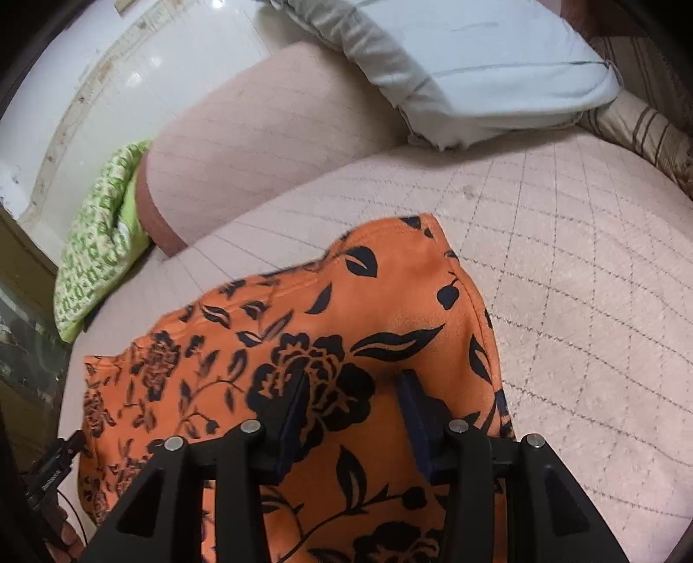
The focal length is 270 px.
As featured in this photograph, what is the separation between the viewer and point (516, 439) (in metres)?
0.101

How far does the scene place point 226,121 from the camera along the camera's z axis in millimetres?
289

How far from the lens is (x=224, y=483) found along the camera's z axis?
51mm

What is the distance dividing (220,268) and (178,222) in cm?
19.5

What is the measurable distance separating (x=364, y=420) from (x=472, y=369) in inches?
2.11

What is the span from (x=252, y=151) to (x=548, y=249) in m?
0.370

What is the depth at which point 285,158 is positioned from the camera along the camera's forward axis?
0.326m

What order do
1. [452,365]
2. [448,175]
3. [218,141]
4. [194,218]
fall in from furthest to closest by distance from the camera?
[194,218] > [218,141] > [448,175] > [452,365]

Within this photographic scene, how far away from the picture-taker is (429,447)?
7.0cm

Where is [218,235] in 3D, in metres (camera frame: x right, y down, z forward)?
(-0.202, -0.106, 0.361)

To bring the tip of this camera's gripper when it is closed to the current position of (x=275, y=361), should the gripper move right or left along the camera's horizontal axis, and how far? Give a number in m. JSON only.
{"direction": "left", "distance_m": 0.048}

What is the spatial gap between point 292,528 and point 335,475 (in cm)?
4.1

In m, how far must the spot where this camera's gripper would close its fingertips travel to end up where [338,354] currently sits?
0.016

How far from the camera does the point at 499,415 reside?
8.4cm

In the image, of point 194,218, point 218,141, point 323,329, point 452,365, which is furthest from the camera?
point 194,218

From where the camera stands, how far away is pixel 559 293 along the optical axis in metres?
0.128

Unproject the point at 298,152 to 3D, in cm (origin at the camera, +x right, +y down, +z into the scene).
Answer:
(-7.3, -21.0, 32.0)

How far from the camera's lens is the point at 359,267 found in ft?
0.516

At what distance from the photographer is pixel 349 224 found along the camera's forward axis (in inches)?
9.29

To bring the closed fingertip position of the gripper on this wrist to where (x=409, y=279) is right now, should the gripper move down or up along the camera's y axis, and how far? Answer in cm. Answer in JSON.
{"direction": "up", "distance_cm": 4.9}

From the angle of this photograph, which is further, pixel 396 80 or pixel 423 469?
pixel 396 80

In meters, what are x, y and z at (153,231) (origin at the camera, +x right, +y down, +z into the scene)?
(-0.372, -0.139, 0.389)

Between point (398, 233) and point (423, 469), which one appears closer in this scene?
point (423, 469)

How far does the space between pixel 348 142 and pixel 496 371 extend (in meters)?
0.333

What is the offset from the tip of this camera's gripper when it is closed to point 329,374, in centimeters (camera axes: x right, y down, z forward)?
(-1.3, 0.0, 0.7)

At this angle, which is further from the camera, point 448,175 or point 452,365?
point 448,175

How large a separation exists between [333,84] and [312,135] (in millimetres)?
79
